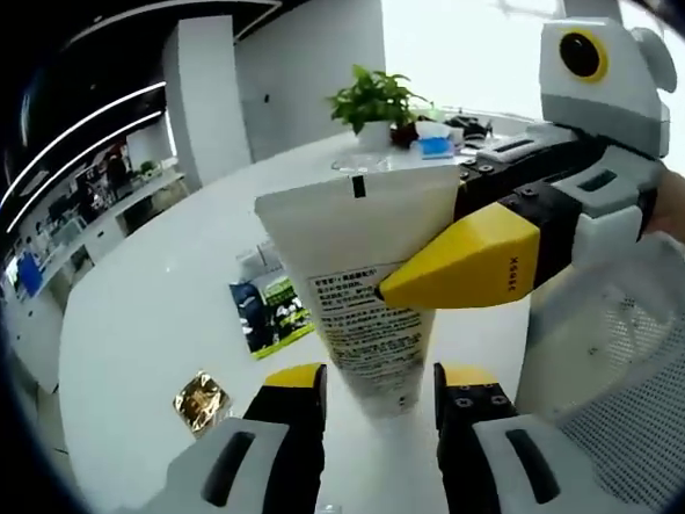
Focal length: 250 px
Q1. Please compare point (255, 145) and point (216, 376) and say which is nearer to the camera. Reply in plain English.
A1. It's point (216, 376).

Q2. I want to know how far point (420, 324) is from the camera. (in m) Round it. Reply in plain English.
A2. Roughly 0.09 m from the viewpoint.

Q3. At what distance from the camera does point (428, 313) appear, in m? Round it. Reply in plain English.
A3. It's 0.09 m away.

